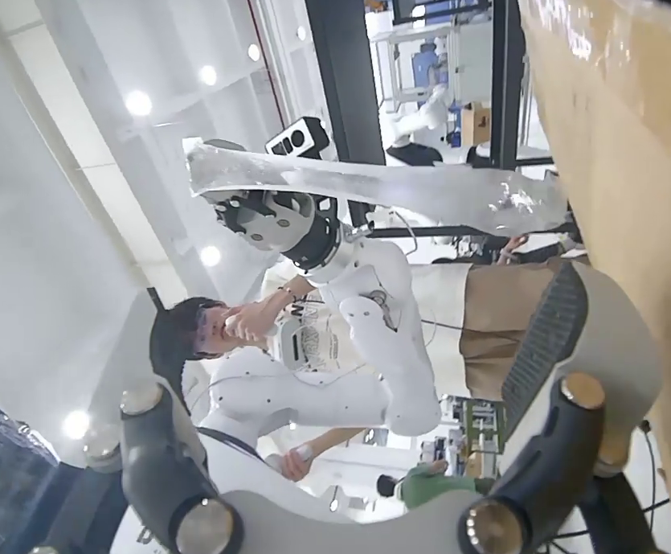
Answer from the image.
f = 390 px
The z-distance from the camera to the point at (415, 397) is 552mm.
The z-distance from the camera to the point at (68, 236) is 3226mm.
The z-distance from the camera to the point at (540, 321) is 92mm.
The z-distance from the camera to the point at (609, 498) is 74mm.
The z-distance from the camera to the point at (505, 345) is 770mm.
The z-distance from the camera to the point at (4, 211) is 2819mm.
